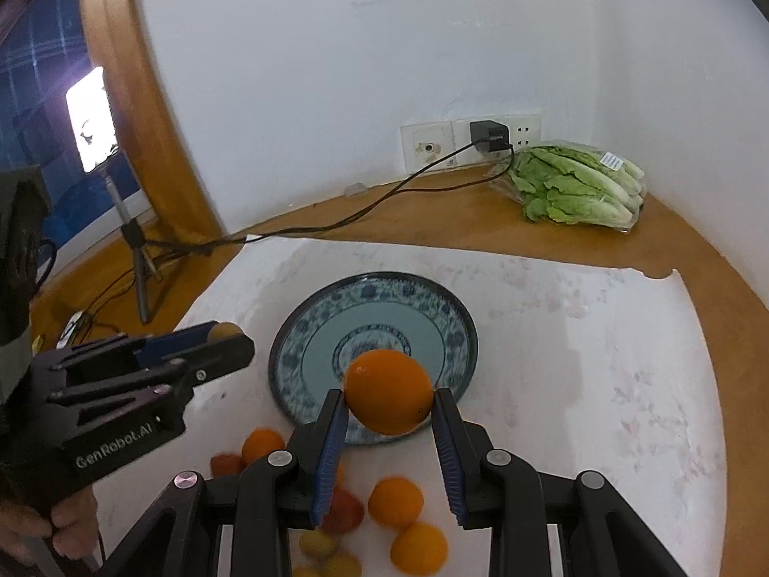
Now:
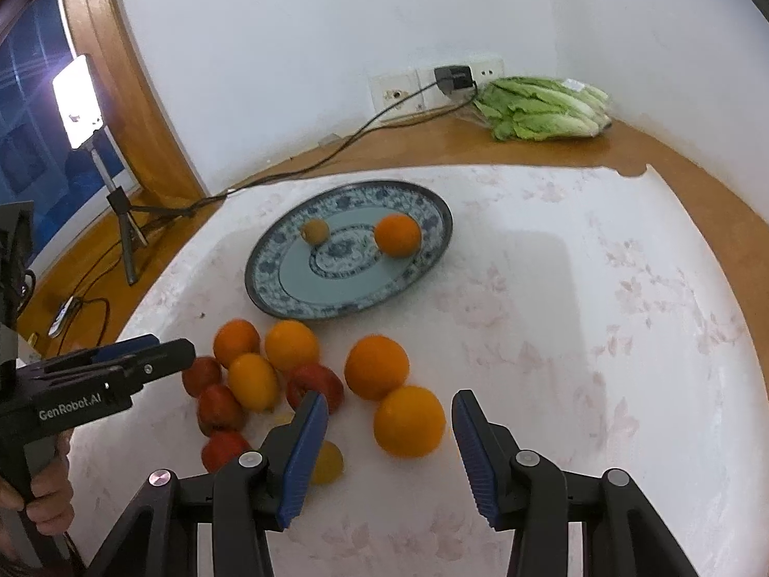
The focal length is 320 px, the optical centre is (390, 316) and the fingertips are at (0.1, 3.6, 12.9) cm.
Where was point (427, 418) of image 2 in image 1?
[434, 549]
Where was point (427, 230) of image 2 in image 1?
[452, 348]
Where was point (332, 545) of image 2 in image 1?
out of view
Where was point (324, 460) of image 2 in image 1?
[344, 564]
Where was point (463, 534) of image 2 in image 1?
out of view
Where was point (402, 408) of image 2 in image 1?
[415, 540]
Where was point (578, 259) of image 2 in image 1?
[589, 392]
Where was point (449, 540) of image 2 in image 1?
out of view
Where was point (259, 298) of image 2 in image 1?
[283, 400]
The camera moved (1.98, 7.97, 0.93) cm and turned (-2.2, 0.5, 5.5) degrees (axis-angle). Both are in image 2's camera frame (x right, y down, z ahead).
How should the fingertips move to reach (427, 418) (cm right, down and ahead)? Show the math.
Match in image 1: (434, 549)
Lens distortion: too large to triangulate
Depth by eye ≈ 13.8 cm
Right of the camera ≈ 1.7 cm
Down from the camera ≈ 4.6 cm
Offset = (right, down, depth) - fingertips = (1.7, 4.6, 13.8) - (0.1, 3.6, 12.9) = (1.6, 1.0, 0.9) cm
Between the fingers? maybe
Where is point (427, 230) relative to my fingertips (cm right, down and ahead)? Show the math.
Match in image 1: (452, 348)
Lens distortion: small
Without the rotation = (452, 348) rotated by (2.2, -0.5, -5.5) degrees = (451, 330)
Disparity in y = 330 - 230 = 100 px
Pixels from centre = 330 - 316 = 14 px
Depth = (focal length * move down - pixels from centre * move ahead) / disparity = (320 * 7.97 - 14 * 0.93) / 100 = (2550.4 - 13.02) / 100 = 2537.38 / 100 = 25.4 cm
Right of the camera ≈ 3.1 cm
Down from the camera ≈ -7.1 cm
Offset = (right, down, depth) - fingertips = (3.1, -7.1, 25.4) - (0.1, 3.6, 12.9) = (3.0, -10.7, 12.5) cm
Between the fingers? no
